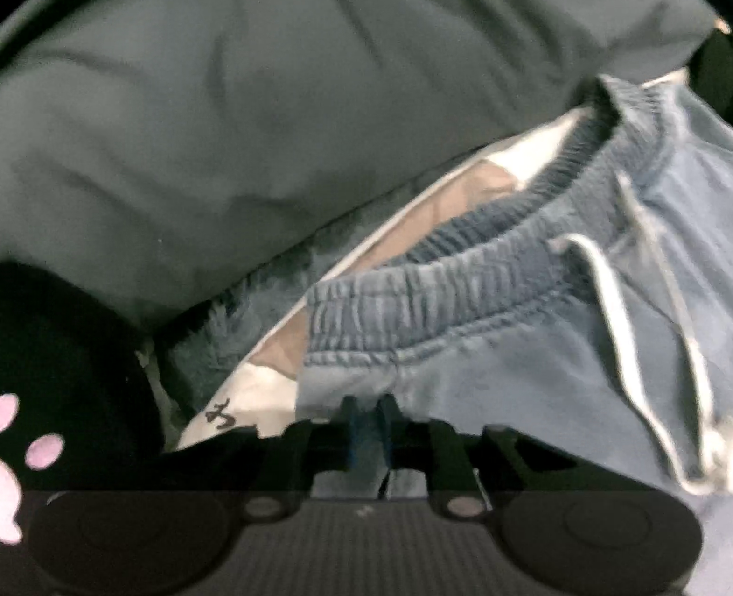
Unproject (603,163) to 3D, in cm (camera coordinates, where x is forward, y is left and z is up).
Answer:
(16.4, -14.3, 8.3)

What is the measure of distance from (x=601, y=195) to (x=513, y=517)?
187 mm

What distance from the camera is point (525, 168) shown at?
0.222m

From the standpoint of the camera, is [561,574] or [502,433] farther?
[502,433]

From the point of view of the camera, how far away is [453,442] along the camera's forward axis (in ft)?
0.269

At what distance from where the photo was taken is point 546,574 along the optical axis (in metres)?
0.036

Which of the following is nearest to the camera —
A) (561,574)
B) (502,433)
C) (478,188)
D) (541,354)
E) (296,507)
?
(561,574)

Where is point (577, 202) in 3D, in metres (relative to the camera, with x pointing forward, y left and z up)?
(0.164, -0.118, 0.054)

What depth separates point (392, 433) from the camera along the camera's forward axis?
95 mm

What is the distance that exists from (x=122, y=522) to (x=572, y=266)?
20.2cm

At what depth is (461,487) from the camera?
2.47 inches

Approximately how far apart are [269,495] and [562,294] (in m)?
0.165

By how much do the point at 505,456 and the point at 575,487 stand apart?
21mm

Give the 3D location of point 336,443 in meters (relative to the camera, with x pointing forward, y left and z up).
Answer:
(0.092, 0.009, -0.041)

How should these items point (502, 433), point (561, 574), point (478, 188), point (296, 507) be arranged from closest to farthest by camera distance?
point (561, 574), point (296, 507), point (502, 433), point (478, 188)

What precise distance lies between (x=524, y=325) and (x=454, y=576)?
5.61 inches

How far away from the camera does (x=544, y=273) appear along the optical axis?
0.159 m

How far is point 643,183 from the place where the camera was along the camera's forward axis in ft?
0.550

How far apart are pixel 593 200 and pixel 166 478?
0.226 meters

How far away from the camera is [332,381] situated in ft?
0.472

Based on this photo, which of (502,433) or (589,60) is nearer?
(502,433)

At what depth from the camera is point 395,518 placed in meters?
0.055

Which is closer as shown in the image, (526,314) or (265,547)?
(265,547)
